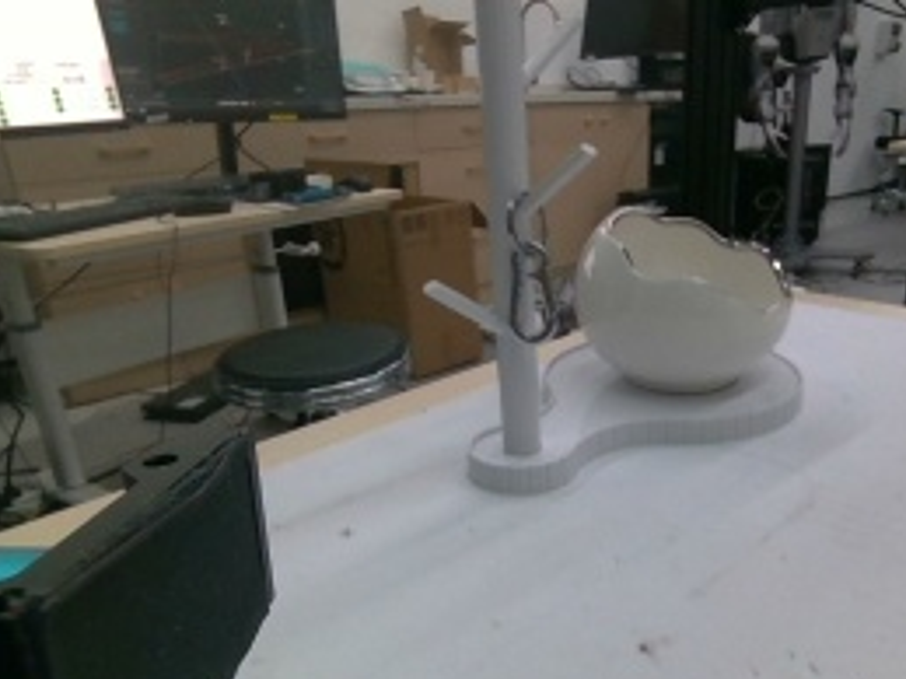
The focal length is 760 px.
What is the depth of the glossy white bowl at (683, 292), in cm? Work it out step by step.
Actual span ≈ 12.2 cm
Opposite edges: (581, 264), (770, 347)
Apparent span = √((770 - 581)² + (347 - 264)²) = 206 px
Depth = focal length × actual span / apparent span = 760 × 12.2 / 206 = 45.0 cm
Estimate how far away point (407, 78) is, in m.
2.82
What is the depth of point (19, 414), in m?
2.13
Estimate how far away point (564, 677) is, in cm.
26.7
